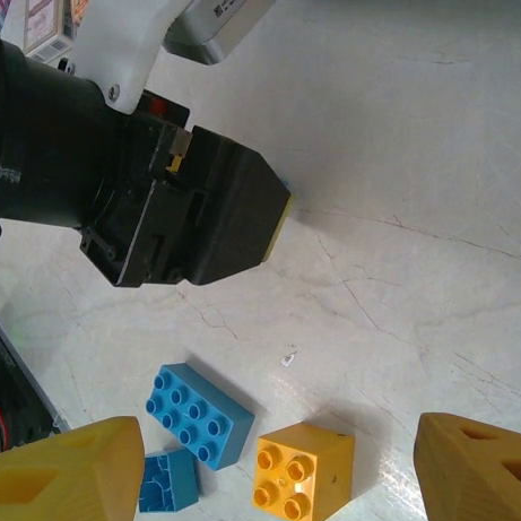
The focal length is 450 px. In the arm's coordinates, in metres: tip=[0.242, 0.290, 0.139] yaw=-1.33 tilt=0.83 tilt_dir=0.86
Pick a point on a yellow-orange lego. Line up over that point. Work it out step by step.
Yellow-orange lego: at (304, 460)
Going straight down, the gripper lands at: (430, 391)
Gap right in the picture ≈ -0.045 m
Gap up in the picture ≈ -0.027 m
Picture right, in the arm's axes = (cos(yaw), sin(yaw)) = (cos(-1.33), sin(-1.33)) = (0.238, -0.971)
Picture up, in the arm's axes = (-sin(yaw), cos(yaw)) = (0.971, 0.238)
Move = gap right × picture right + gap up × picture up = -0.045 × (0.238, -0.971) + (-0.027) × (0.971, 0.238) = (-0.037, 0.037) m
Target = tip + move = (0.242, 0.290) + (-0.037, 0.037) = (0.205, 0.327) m
Length of the move = √((-0.037)² + 0.037²) = 0.052 m
Lined up before moving (within 0.02 m)? 0.052 ≥ 0.02, so no
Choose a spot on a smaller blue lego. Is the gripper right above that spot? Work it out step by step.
Smaller blue lego: at (168, 488)
Going straight down, the gripper lands at: (430, 391)
Gap right in the picture ≈ -0.153 m
Gap up in the picture ≈ -0.060 m
Picture right, in the arm's axes = (cos(yaw), sin(yaw)) = (cos(-1.33), sin(-1.33)) = (0.238, -0.971)
Picture up, in the arm's axes = (-sin(yaw), cos(yaw)) = (0.971, 0.238)
Move = gap right × picture right + gap up × picture up = -0.153 × (0.238, -0.971) + (-0.060) × (0.971, 0.238) = (-0.095, 0.134) m
Target = tip + move = (0.242, 0.290) + (-0.095, 0.134) = (0.147, 0.424) m
Length of the move = √((-0.095)² + 0.134²) = 0.164 m
Lined up (within 0.02 m)? 0.164 ≥ 0.02, so no
